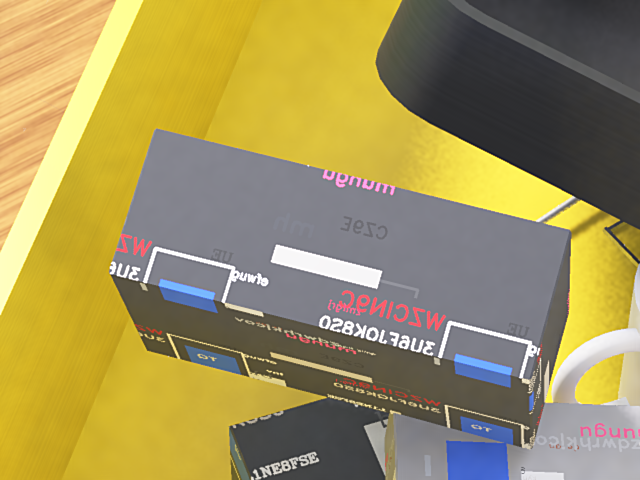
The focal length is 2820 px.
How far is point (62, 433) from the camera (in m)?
1.227
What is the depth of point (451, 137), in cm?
136.1
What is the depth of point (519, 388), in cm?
106.1
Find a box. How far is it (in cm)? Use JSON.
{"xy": [345, 287], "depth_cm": 106.3}
